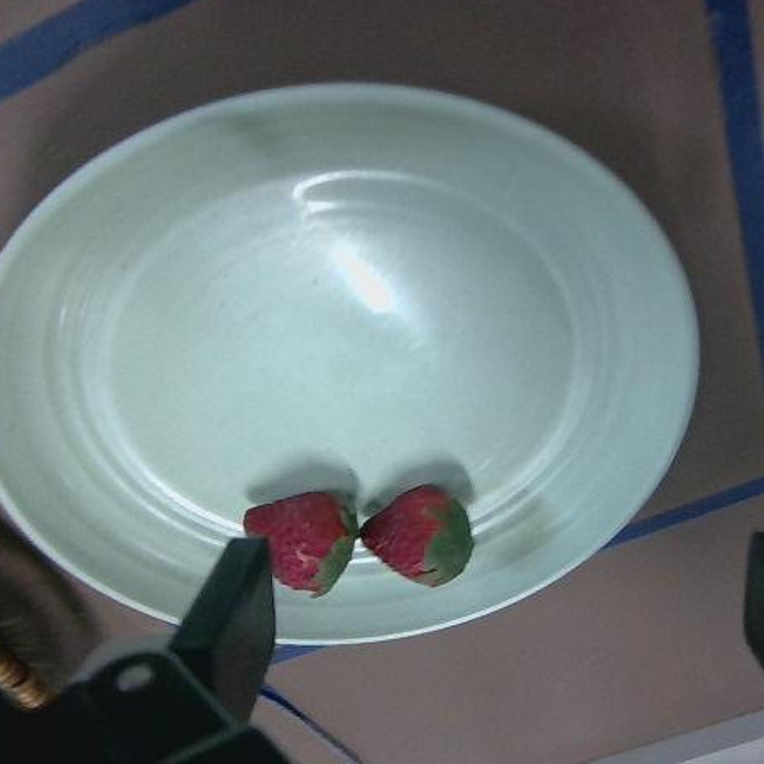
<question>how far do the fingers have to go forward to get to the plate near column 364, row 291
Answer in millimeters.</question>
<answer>64</answer>
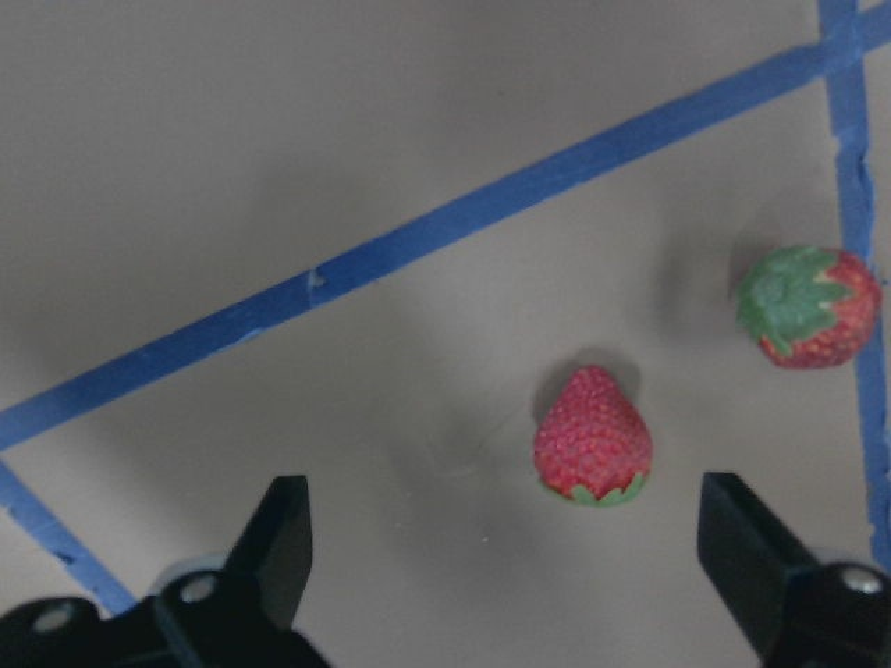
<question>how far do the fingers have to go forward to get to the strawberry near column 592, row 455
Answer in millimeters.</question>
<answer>8</answer>
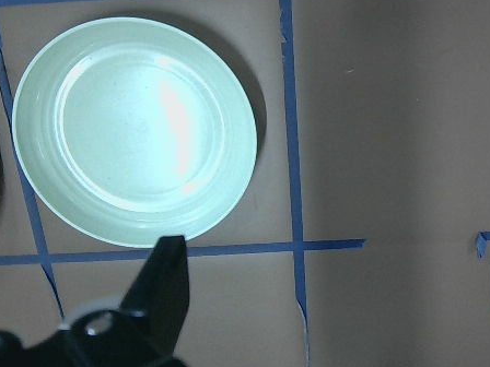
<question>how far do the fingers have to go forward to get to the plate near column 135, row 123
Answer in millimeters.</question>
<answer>268</answer>
